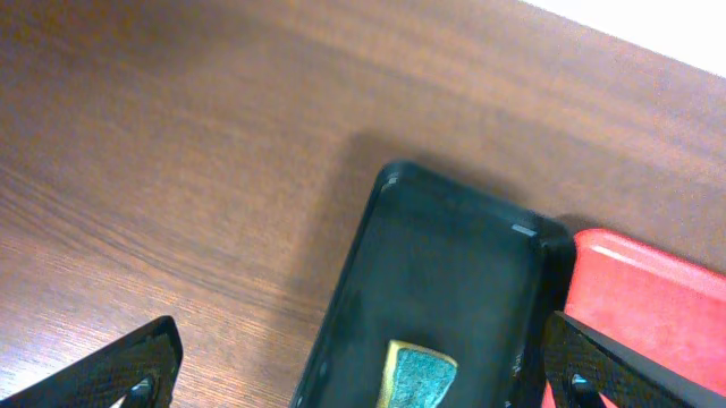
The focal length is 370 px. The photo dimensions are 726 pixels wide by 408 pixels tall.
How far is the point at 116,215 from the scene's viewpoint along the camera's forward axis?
1.059 feet

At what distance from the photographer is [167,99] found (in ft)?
1.15

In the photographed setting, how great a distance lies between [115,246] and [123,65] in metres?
0.18

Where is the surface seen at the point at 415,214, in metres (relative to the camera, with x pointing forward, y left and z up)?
(0.350, -0.049, -0.009)

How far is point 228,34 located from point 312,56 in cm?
8.8

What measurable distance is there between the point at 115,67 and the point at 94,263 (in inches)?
7.40

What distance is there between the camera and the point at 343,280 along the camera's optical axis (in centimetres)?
32.8

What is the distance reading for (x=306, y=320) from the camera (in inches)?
12.69

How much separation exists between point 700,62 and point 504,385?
43.6cm

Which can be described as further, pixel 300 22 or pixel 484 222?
pixel 300 22

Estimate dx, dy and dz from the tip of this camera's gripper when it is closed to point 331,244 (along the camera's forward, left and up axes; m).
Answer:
(0.244, 0.028, -0.003)

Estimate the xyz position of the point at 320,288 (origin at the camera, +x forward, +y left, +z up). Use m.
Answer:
(0.329, 0.039, -0.075)

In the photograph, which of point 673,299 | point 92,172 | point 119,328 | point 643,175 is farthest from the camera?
point 643,175

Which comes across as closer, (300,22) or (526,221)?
(526,221)

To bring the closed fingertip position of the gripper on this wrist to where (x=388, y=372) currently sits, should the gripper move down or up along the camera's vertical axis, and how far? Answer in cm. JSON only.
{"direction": "down", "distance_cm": 10.5}

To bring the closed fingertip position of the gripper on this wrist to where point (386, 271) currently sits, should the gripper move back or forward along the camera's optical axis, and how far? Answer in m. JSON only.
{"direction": "forward", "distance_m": 0.241}

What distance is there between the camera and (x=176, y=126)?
0.35 metres

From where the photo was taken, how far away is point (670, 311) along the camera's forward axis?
359mm

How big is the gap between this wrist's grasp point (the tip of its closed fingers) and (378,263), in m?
0.24

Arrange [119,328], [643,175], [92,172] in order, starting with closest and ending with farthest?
[119,328]
[92,172]
[643,175]

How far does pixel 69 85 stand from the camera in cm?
34.4

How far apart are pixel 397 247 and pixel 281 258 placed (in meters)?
0.11

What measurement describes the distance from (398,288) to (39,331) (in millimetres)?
299

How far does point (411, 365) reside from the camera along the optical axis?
293mm

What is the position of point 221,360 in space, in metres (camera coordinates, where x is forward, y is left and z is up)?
(0.307, 0.119, -0.131)

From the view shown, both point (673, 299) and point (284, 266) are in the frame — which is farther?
point (673, 299)

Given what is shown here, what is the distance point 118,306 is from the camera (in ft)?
1.01
